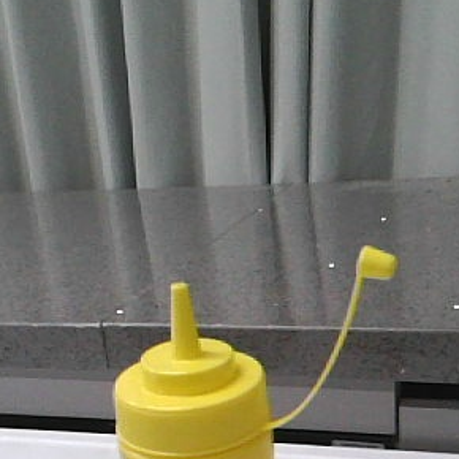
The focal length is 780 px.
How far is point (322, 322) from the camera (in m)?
0.574
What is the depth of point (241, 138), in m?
1.167
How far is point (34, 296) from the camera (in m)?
0.701
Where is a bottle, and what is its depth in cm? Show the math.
Pixel: (197, 424)
Edge pixels: (152, 348), (279, 425)
Size in pixels = √((279 − 152)² + (425 − 348)²) = 149 px
True size ≈ 6.0 cm
Depth = focal length × true size / size in pixels = 780 × 6.0 / 149 = 31.4 cm
